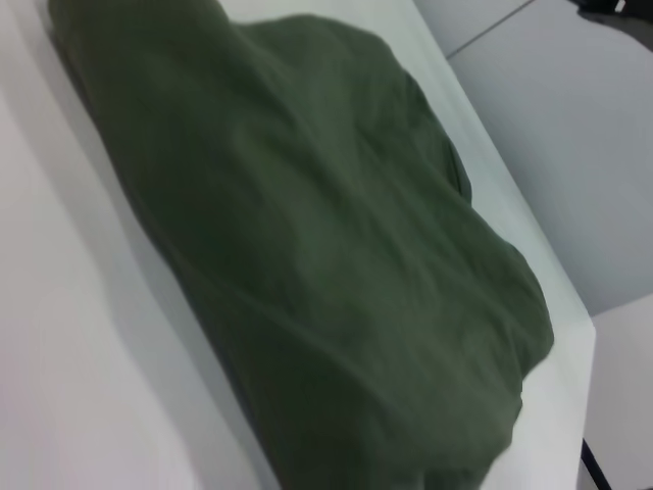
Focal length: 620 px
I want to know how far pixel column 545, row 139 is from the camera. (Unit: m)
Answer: 0.806
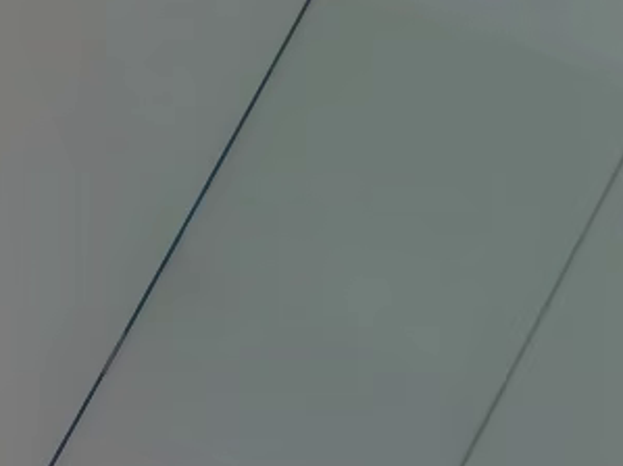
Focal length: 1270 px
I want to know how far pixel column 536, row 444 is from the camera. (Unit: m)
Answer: 1.012
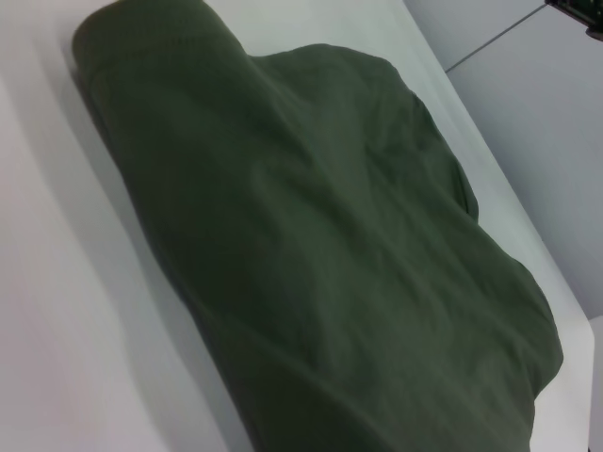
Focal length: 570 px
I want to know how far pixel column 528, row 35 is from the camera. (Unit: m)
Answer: 0.756
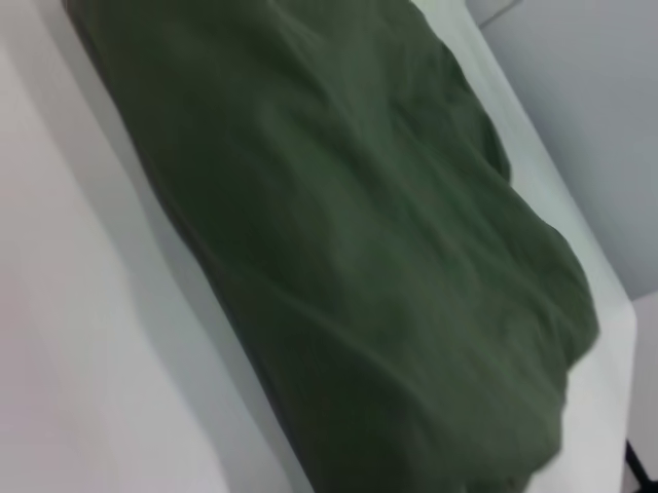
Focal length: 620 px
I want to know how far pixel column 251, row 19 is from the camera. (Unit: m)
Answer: 0.219
